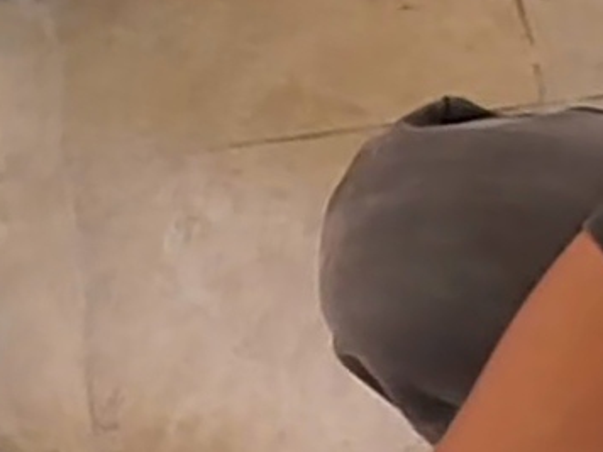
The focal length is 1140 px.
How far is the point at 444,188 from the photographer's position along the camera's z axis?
40.6 cm

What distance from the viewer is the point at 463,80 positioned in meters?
0.718

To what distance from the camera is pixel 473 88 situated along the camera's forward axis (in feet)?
2.356

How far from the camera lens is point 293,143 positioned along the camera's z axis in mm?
699

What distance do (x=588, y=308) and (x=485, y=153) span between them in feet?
0.297

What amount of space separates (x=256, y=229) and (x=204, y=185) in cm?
4.2

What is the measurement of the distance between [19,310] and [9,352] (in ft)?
0.081

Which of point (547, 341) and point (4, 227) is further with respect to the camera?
point (4, 227)

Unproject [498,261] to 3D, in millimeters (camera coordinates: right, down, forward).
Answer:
(67, 12, 390)

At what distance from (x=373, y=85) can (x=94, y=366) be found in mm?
241

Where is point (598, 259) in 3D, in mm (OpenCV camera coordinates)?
(87, 10, 340)

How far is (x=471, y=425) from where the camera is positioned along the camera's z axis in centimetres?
35.5

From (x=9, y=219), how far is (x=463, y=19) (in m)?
0.309

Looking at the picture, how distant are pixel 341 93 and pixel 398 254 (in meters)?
0.321

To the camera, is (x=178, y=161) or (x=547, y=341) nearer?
(x=547, y=341)

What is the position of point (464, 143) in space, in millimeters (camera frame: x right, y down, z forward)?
(60, -31, 418)

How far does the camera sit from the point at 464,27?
72.2 centimetres

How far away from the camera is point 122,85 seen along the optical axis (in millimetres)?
703

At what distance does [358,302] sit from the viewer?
0.412 m

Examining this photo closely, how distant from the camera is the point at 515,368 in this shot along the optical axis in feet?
1.153
